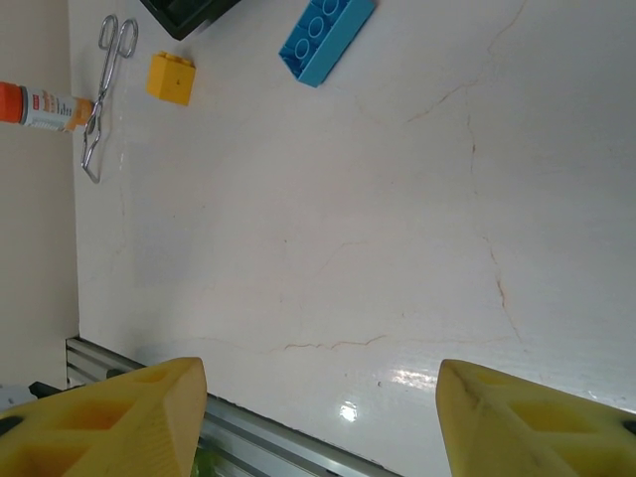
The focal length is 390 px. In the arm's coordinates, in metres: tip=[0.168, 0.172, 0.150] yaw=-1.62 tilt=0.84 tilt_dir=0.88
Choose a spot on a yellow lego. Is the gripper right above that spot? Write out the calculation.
Yellow lego: at (171, 79)
Spot straight below the gripper: (505, 303)
Offset right in the image ≈ -0.299 m
Offset up in the image ≈ 0.187 m
Image right, in the arm's axes = (cos(yaw), sin(yaw)) = (cos(-1.62), sin(-1.62)) = (-0.049, -0.999)
Image up, in the arm's axes = (-sin(yaw), cos(yaw)) = (0.999, -0.049)
Move = offset right × image right + offset up × image up = -0.299 × (-0.049, -0.999) + 0.187 × (0.999, -0.049) = (0.201, 0.290) m
Target = tip + move = (0.168, 0.172) + (0.201, 0.290) = (0.369, 0.462) m
Distance to move = √(0.201² + 0.290²) = 0.353 m
Lined up (within 0.02 m)? 0.353 ≥ 0.02, so no
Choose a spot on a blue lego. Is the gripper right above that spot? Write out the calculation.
Blue lego: at (330, 24)
Spot straight below the gripper: (505, 303)
Offset right in the image ≈ -0.100 m
Offset up in the image ≈ 0.169 m
Image right, in the arm's axes = (cos(yaw), sin(yaw)) = (cos(-1.62), sin(-1.62)) = (-0.049, -0.999)
Image up, in the arm's axes = (-sin(yaw), cos(yaw)) = (0.999, -0.049)
Move = offset right × image right + offset up × image up = -0.100 × (-0.049, -0.999) + 0.169 × (0.999, -0.049) = (0.174, 0.092) m
Target = tip + move = (0.168, 0.172) + (0.174, 0.092) = (0.342, 0.264) m
Distance to move = √(0.174² + 0.092²) = 0.197 m
Lined up (within 0.02 m)? 0.197 ≥ 0.02, so no
